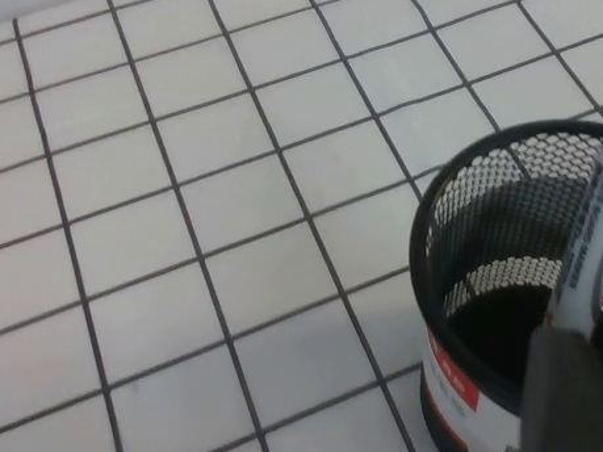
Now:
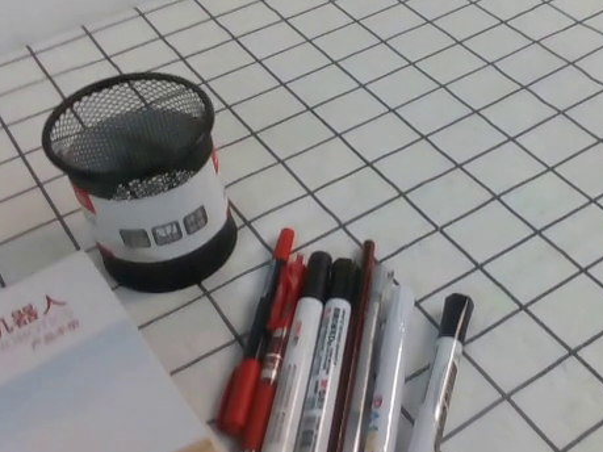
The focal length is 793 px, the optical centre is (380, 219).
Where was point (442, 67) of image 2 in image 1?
out of view
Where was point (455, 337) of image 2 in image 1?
out of view
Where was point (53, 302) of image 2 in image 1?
out of view
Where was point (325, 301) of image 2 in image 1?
out of view
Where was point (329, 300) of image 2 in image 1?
out of view
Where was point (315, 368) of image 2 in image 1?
out of view
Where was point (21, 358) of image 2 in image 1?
out of view
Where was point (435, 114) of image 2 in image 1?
out of view
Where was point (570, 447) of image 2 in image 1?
out of view
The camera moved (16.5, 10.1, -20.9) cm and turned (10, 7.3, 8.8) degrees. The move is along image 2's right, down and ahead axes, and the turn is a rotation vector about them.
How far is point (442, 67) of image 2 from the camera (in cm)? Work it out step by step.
In image 1: out of view, so can't triangulate
Depth by eye ≈ 61.1 cm
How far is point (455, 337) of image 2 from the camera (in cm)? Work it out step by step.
In image 1: out of view, so can't triangulate
Depth by eye ≈ 42.5 cm
